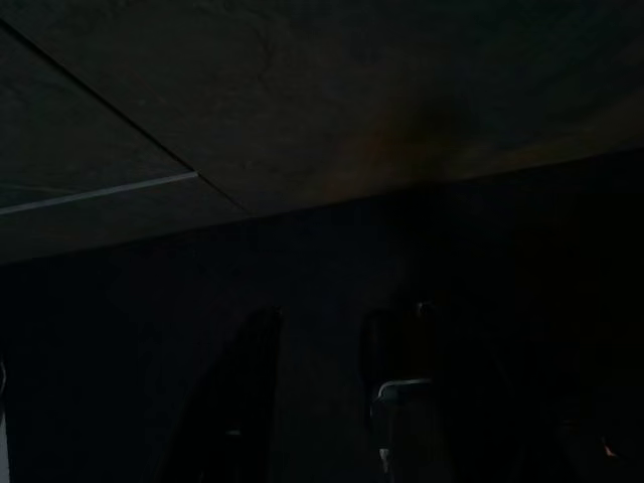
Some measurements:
- Pixel (281,95) or pixel (386,275), which one's closer?
- Pixel (281,95)
- Pixel (172,173) or pixel (503,214), which one's closer?
- Pixel (172,173)
- Pixel (375,120) or pixel (164,317), which one's closer?
- Pixel (375,120)
- what is distance of pixel (270,132) to the camera
- 10.5 inches
- What distance is there between pixel (281,95) and pixel (503,214)?
- 20.8 inches
- Distance, pixel (375,120) to pixel (164,317)?
- 21.0 inches
